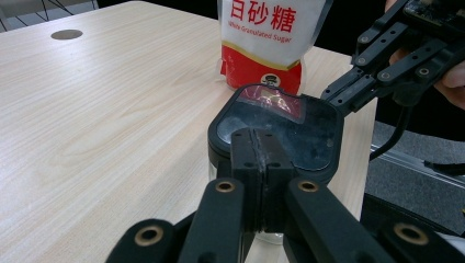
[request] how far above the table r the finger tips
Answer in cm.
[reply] 9.7
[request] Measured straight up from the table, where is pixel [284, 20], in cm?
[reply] 10.7
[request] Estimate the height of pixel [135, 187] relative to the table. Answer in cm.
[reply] 0.0
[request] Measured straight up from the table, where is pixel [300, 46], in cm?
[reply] 8.4
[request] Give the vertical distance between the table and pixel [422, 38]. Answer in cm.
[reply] 11.9
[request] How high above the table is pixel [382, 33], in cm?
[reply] 11.5
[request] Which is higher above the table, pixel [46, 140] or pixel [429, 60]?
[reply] pixel [429, 60]
